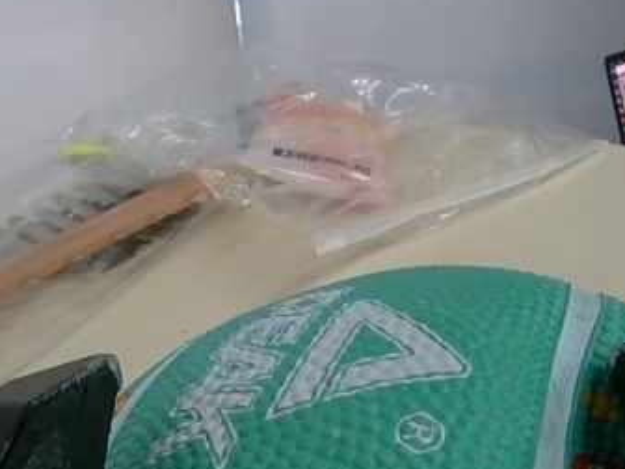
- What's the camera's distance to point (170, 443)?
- 9.5 cm from the camera.
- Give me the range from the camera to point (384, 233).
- The camera is 46.7 cm from point (384, 233).
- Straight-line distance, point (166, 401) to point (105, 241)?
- About 40.2 cm, straight-line.
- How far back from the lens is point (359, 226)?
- I'd estimate 46.4 cm.
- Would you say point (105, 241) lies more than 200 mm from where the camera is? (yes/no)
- yes
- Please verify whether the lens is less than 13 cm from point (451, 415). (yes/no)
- yes
